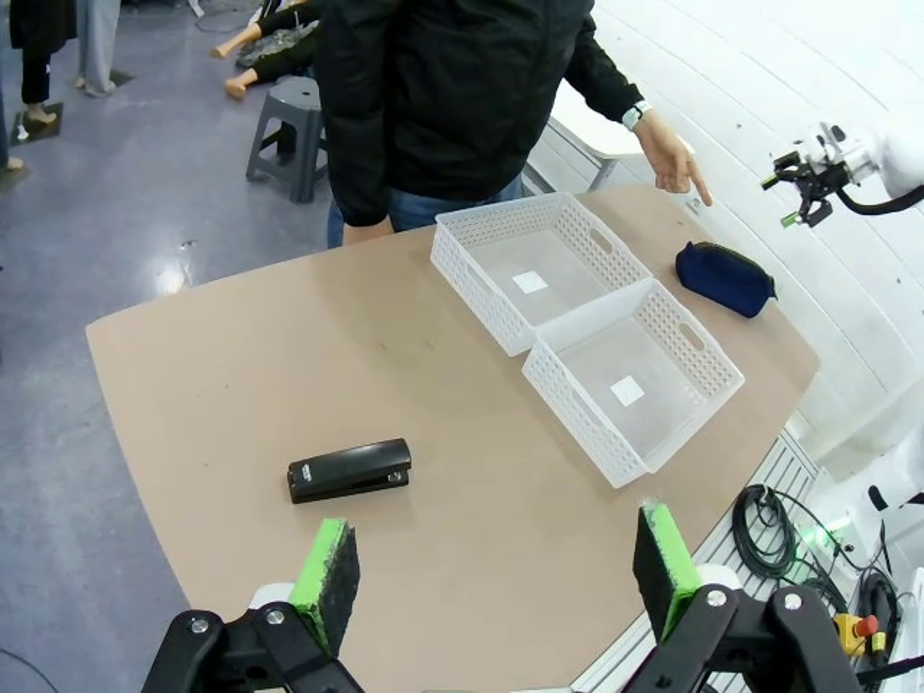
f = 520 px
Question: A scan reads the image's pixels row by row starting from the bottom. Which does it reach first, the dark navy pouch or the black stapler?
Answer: The black stapler

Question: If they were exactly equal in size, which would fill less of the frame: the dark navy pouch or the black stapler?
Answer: The dark navy pouch

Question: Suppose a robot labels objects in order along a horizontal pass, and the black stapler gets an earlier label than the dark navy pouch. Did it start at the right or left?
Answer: Left

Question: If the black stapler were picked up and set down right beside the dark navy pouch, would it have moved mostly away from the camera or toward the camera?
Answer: Away from the camera

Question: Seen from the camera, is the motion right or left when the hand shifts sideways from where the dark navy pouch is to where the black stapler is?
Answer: Left

